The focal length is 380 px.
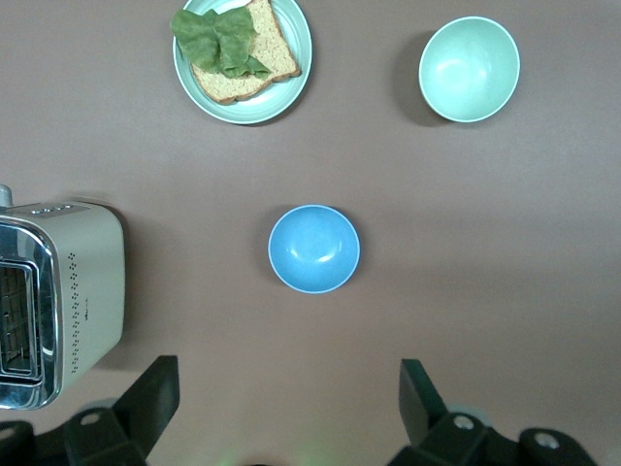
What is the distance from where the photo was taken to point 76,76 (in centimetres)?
56.5

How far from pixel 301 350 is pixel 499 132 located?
473mm

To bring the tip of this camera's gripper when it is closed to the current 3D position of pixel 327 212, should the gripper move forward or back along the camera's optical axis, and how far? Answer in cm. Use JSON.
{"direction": "forward", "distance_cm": 41.5}

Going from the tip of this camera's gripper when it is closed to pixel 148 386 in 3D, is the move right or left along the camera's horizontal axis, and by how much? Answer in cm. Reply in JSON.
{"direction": "left", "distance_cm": 4.5}

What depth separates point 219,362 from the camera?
2.136ft

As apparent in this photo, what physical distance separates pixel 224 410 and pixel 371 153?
0.510 meters

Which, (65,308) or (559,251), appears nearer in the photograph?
(65,308)

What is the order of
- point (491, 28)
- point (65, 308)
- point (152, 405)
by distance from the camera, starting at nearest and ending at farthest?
point (152, 405) < point (65, 308) < point (491, 28)

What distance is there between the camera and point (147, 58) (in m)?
0.559

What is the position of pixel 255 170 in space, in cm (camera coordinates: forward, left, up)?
(58.8, 9.0, 10.4)

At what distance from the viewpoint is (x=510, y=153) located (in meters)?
0.576

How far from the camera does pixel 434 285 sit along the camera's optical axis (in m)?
0.618

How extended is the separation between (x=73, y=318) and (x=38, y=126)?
317 mm

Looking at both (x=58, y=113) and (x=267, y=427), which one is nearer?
(x=58, y=113)

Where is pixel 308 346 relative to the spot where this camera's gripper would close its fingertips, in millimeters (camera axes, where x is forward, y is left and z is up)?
(478, -1, -124)

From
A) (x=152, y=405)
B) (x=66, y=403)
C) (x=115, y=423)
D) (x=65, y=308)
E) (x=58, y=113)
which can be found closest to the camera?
(x=115, y=423)

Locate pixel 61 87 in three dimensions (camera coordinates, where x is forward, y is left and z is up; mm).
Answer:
(569, 384, 228)

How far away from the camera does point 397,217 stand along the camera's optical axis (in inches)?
23.58

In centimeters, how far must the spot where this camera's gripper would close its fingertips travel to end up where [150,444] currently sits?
6.0

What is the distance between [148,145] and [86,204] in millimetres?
137

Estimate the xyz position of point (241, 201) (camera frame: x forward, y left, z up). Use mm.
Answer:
(599, 115, 57)

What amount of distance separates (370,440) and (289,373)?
0.194 m

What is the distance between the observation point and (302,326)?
0.637m

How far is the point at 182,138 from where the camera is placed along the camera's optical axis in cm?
58.0

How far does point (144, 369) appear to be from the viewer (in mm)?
656

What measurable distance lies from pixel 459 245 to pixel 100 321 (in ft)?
1.836

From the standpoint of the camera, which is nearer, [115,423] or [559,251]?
[115,423]
